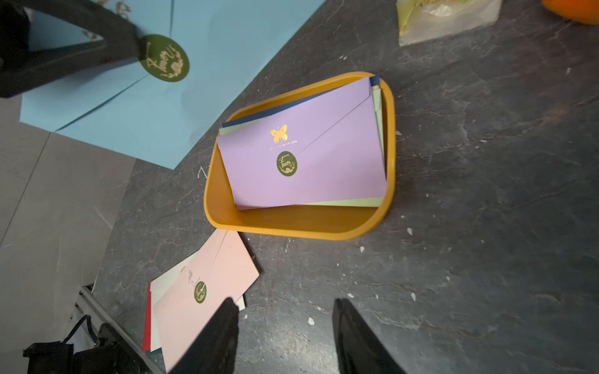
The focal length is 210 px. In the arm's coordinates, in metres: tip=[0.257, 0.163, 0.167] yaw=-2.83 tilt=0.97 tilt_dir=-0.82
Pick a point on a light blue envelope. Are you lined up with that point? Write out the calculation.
Light blue envelope: at (136, 114)
Where the gripper would land, going straight down: (367, 290)
Offset right in the image ≈ -0.113 m
Offset up in the image ≈ 0.118 m
Image right, in the arm's axes = (cos(yaw), sin(yaw)) = (cos(-2.83), sin(-2.83)) = (-0.952, -0.307)
Image up, in the arm's axes = (-sin(yaw), cos(yaw)) = (0.307, -0.952)
Move = offset right * image right + offset up * image up = -0.113 * (-0.952, -0.307) + 0.118 * (0.307, -0.952) = (0.144, -0.078) m
Goal = tip + move = (0.257, 0.163) + (0.144, -0.078) = (0.401, 0.085) m
Length of the move = sqrt(0.144^2 + (-0.078)^2) = 0.164 m
Lined up (within 0.02 m)? 0.164 >= 0.02, so no
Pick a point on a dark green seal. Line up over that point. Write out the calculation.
Dark green seal: at (163, 56)
Where the gripper would land, going straight down: (367, 290)
Offset right in the image ≈ -0.061 m
Offset up in the image ≈ 0.131 m
Image right, in the arm's axes = (cos(yaw), sin(yaw)) = (cos(-2.83), sin(-2.83)) = (-0.952, -0.307)
Image up, in the arm's axes = (-sin(yaw), cos(yaw)) = (0.307, -0.952)
Move = offset right * image right + offset up * image up = -0.061 * (-0.952, -0.307) + 0.131 * (0.307, -0.952) = (0.098, -0.106) m
Goal = tip + move = (0.257, 0.163) + (0.098, -0.106) = (0.355, 0.057) m
Length of the move = sqrt(0.098^2 + (-0.106)^2) = 0.144 m
Lined up already (within 0.02 m)? 0.144 >= 0.02, so no
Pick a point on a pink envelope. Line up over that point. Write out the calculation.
Pink envelope: at (219, 274)
Where the gripper would land, going straight down: (367, 290)
Offset right in the image ≈ -0.222 m
Offset up in the image ≈ 0.014 m
Image right, in the arm's axes = (cos(yaw), sin(yaw)) = (cos(-2.83), sin(-2.83)) = (-0.952, -0.307)
Image up, in the arm's axes = (-sin(yaw), cos(yaw)) = (0.307, -0.952)
Move = offset right * image right + offset up * image up = -0.222 * (-0.952, -0.307) + 0.014 * (0.307, -0.952) = (0.216, 0.055) m
Goal = tip + move = (0.257, 0.163) + (0.216, 0.055) = (0.473, 0.218) m
Length of the move = sqrt(0.216^2 + 0.055^2) = 0.223 m
Lined up already (within 0.02 m)? 0.223 >= 0.02, so no
